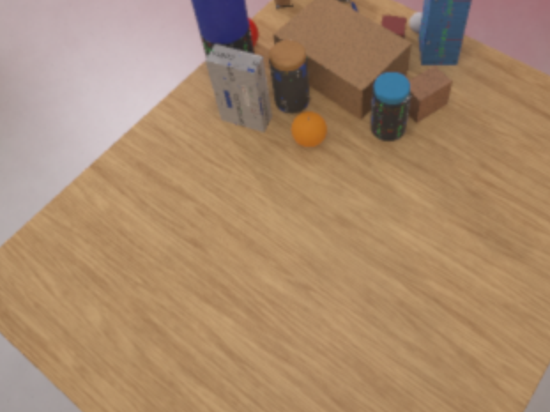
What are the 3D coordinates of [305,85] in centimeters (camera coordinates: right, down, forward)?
(5.3, -21.4, 111.2)

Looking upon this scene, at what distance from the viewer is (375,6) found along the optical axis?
4.213ft

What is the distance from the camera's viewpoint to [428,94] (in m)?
1.08

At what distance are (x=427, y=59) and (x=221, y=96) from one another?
1.317ft

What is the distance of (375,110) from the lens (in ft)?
3.47

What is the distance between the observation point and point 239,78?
1.04m

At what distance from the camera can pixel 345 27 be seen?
3.759 ft

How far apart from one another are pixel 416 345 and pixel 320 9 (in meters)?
0.63

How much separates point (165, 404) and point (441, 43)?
763 millimetres

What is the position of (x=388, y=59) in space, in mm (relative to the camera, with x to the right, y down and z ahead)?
(201, -261, 1101)

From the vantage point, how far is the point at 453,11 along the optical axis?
3.503 feet

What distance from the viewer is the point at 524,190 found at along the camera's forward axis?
105.3 cm

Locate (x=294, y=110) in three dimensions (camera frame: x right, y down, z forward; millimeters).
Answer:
(36, -176, 1155)

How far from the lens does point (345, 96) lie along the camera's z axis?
1.13 meters

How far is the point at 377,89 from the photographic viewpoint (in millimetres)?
1024
